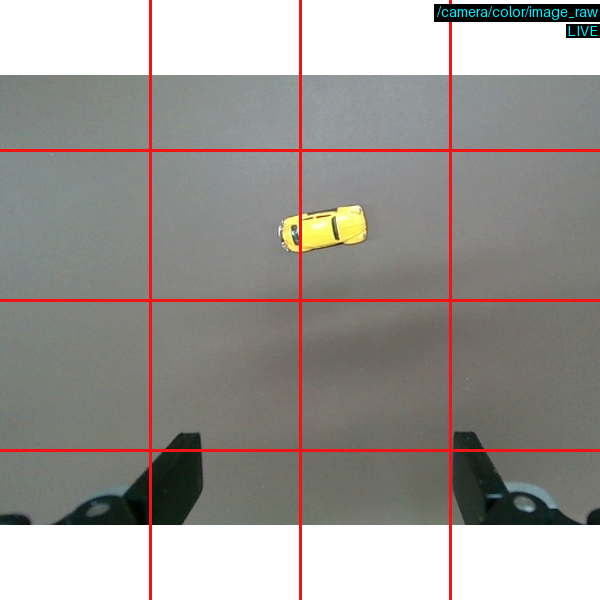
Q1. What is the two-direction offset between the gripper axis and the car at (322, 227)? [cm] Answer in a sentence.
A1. Depth aside, aligning with the car at (322, 227) needs a move of 3.1 cm left and 9.2 cm up.

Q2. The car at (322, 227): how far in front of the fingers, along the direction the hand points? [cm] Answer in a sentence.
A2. Along the gripper's pointing direction, the car at (322, 227) lies ahead of the fingertips by 36.4 cm.

